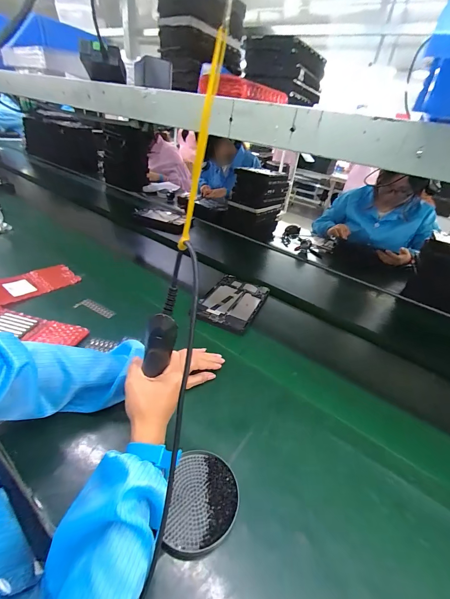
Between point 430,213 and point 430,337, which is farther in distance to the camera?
point 430,213

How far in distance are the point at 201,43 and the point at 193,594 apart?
3.814 feet

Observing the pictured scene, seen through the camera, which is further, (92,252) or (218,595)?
(92,252)

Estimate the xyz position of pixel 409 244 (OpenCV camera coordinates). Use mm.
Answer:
(823, -244, 1191)

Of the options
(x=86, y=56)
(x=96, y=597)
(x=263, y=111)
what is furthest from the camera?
(x=86, y=56)

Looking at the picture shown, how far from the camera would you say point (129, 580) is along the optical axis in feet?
0.839

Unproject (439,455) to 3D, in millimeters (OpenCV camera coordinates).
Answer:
(369, 268, 451)

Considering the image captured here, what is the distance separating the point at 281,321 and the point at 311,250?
0.542 meters

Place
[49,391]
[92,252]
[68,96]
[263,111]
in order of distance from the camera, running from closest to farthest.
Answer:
[263,111], [49,391], [68,96], [92,252]

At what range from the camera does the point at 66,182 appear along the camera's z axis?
1638mm

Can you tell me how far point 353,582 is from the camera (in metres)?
0.309

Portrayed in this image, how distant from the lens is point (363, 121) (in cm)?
30.4

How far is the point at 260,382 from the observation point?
0.543m

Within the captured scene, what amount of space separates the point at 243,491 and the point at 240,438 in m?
0.075

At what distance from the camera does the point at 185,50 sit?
0.836 m

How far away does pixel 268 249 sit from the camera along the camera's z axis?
3.608ft

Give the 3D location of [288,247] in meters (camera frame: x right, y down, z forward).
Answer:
(0.275, -0.223, 1.168)

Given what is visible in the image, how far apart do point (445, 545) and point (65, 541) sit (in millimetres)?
467

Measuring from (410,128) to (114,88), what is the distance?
518mm

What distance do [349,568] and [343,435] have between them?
0.176 m

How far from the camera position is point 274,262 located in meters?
1.064

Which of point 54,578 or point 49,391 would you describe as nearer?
point 54,578

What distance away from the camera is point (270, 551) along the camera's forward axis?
330 mm
